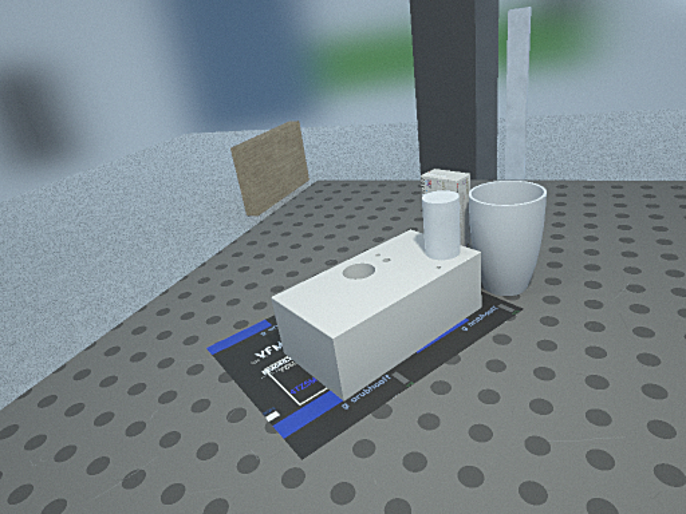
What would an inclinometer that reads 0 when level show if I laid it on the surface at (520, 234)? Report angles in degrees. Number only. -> 87
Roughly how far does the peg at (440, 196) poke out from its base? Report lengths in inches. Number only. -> 2.5
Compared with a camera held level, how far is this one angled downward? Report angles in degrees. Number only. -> 26
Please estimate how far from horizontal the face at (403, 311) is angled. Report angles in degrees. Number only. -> 90
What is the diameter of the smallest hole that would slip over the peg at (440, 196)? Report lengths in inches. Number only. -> 1.5
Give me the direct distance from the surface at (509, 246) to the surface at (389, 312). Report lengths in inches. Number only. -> 6.5
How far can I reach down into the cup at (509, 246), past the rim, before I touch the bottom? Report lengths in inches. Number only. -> 4.6
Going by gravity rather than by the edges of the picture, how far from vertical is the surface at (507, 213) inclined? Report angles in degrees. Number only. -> 0
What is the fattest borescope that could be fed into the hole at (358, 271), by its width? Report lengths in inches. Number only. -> 1.4
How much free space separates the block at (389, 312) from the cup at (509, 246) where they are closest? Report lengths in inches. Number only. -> 0.7
